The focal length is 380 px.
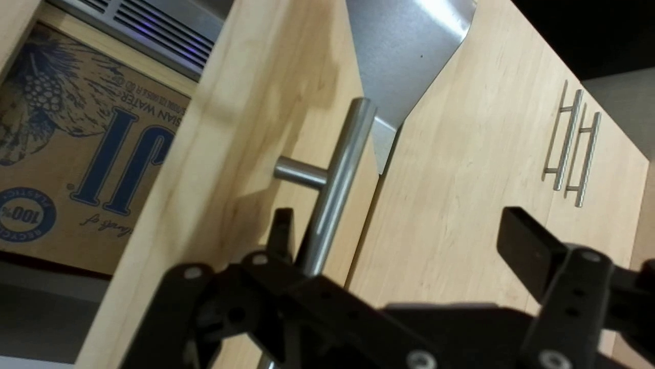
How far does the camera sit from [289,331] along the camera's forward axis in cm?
9.7

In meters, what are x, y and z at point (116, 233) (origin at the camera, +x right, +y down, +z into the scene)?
(-0.191, 0.044, 0.337)

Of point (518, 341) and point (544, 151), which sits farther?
point (544, 151)

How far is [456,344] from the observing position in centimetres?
8.5

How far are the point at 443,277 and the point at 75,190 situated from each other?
455mm

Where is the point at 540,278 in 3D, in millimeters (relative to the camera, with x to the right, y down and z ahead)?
(74, 33, 131)

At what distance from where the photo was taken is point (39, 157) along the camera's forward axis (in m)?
0.30

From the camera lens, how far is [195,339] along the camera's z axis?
0.09m

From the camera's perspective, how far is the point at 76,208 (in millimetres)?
319

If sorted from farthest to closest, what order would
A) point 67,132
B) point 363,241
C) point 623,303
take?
1. point 363,241
2. point 67,132
3. point 623,303

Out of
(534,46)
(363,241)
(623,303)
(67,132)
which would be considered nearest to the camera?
(623,303)

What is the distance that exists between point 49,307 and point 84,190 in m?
0.30

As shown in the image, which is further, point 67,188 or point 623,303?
point 67,188

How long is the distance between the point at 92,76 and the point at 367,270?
1.151 ft

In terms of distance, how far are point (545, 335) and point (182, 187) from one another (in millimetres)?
112

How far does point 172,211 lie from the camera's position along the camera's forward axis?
127mm

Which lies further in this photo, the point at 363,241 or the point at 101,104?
the point at 363,241

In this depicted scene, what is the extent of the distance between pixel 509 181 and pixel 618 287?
54.3 cm

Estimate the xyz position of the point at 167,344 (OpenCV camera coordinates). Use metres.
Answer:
(-0.035, 0.035, 0.082)

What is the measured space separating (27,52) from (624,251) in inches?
42.46

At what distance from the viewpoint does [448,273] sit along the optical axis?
1.778 ft

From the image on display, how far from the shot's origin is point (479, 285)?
22.85 inches

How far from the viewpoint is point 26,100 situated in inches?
11.70
